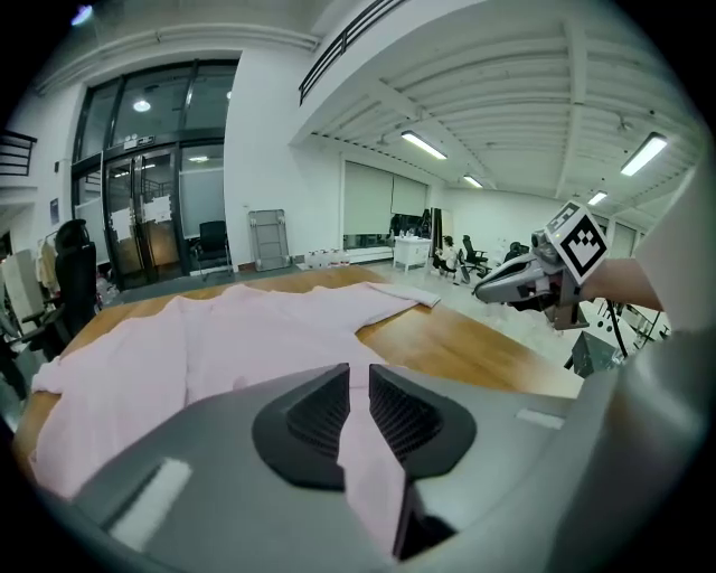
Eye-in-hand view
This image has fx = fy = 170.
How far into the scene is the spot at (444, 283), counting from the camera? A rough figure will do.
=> 350 cm
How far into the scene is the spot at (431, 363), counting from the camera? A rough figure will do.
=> 23 cm
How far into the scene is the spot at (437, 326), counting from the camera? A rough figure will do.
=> 32 cm
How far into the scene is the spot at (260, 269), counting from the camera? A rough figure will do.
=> 287 cm
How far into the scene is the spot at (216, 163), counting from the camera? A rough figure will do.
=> 219 cm
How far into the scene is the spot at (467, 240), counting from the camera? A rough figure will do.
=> 451 cm
